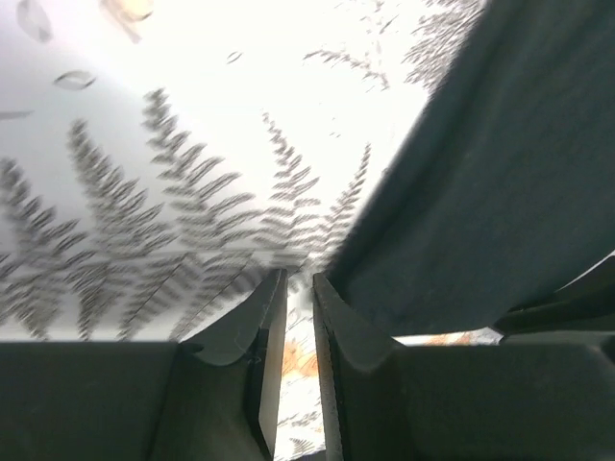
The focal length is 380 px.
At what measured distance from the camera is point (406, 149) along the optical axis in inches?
5.57

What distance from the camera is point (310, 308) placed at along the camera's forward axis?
174mm

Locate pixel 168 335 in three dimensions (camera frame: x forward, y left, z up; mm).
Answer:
(142, 50, -38)

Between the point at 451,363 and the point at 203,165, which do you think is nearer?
the point at 451,363

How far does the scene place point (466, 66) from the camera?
13.0 centimetres

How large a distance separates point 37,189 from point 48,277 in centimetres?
2.8

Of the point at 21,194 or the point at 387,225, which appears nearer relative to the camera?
the point at 21,194

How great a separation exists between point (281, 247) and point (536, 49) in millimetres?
120

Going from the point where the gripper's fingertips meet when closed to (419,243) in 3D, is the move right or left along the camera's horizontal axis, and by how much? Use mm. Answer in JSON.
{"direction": "right", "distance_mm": 56}

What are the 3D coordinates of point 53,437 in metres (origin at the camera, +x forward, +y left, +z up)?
(0.029, 0.019, -0.016)

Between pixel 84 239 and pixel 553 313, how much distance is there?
1.063 ft

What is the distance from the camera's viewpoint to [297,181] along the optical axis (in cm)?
12.7

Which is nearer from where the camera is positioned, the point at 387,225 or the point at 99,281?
the point at 99,281

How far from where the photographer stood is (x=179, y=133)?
99mm

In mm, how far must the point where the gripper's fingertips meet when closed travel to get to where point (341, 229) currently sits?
27

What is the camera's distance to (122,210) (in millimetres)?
104

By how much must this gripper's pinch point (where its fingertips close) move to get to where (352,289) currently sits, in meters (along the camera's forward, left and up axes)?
(0.022, -0.025, -0.007)

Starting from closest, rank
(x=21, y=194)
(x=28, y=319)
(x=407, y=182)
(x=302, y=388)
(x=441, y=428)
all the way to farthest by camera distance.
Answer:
(x=441, y=428)
(x=21, y=194)
(x=28, y=319)
(x=407, y=182)
(x=302, y=388)

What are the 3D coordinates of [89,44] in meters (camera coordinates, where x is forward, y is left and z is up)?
(0.079, 0.045, 0.040)

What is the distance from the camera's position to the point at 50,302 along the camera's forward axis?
11.0 cm

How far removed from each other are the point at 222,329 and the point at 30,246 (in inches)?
2.26

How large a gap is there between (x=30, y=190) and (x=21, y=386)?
0.249 ft

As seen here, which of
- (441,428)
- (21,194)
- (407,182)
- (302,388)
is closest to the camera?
(441,428)

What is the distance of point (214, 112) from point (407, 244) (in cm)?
10.7

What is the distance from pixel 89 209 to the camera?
0.100 metres

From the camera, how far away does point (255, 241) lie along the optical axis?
0.134 meters

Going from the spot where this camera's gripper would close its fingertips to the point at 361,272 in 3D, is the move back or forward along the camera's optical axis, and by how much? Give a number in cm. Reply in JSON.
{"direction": "forward", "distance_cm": 2.0}
